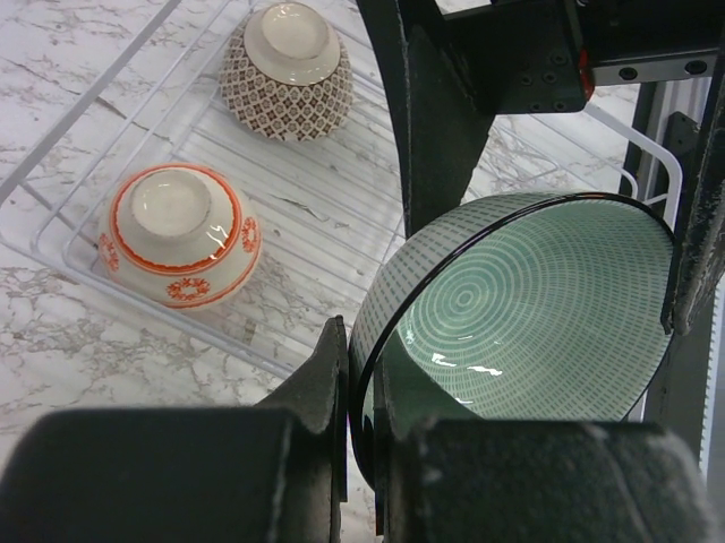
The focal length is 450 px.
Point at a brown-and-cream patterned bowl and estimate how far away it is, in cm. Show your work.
Position in the image: (286, 78)
Endpoints: (221, 72), (351, 72)
Span in the image = 351 - 221 = 130 px
Real span: about 10.5 cm
Depth = focal length * real span / span in the image = 450 * 10.5 / 130 = 36.3 cm
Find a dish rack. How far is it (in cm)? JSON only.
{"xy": [325, 195], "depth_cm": 39.9}
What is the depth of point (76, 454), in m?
0.033
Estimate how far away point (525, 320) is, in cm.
17.7
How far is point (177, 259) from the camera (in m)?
0.283
